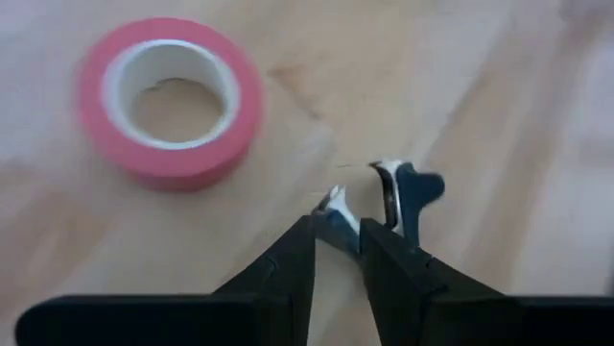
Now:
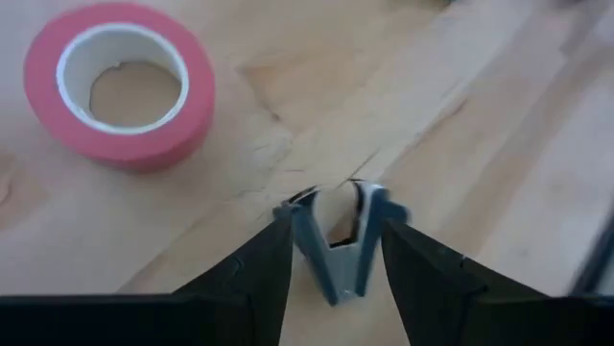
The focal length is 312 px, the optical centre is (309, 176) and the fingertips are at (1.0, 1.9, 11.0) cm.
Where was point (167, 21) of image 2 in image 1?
[210, 34]
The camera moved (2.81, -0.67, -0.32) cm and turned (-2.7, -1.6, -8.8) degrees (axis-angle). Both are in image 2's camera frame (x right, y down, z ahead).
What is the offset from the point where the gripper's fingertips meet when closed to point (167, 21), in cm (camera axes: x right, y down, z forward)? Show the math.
Same point in image 1: (210, 34)
Lens distortion: small
With the camera's turn undone = (210, 34) rotated by (2.7, 1.6, 8.8) degrees = (242, 4)
Parallax in x = 242 − 167 = 75 px
Pixels from centre = 242 − 309 = -67 px
Depth = (focal length × move right − pixels from centre × move ahead) ÷ parallax = (312 × 2.81 − (-67) × (-0.32)) ÷ 75 = (876.72 − 21.44) ÷ 75 = 855.28 ÷ 75 = 11.4 cm
Right of the camera = (x − centre x) × depth ÷ focal length = (167 − 309) × 11.4 ÷ 312 = -5.2 cm
Down from the camera = (y − centre y) × depth ÷ focal length = (21 − 176) × 11.4 ÷ 312 = -5.7 cm
From the fingertips = (right, down, depth) − fingertips = (-5.2, -5.7, 11.4) − (1.0, 1.9, 11.0) = (-6.2, -7.6, 0.4) cm
Between the fingers? no
